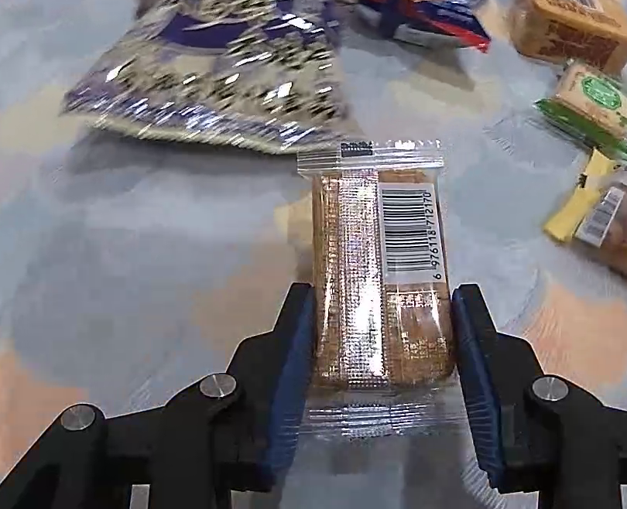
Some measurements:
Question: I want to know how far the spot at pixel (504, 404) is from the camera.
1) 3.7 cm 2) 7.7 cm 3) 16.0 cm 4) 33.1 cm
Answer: 2) 7.7 cm

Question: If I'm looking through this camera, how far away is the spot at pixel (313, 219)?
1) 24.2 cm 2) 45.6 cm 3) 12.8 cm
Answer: 3) 12.8 cm

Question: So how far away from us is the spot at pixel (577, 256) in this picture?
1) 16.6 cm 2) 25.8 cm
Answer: 1) 16.6 cm

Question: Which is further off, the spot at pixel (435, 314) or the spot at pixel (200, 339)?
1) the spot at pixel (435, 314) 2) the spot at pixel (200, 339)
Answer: 2) the spot at pixel (200, 339)

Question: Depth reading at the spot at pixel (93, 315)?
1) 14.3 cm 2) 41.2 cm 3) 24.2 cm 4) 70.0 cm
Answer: 1) 14.3 cm

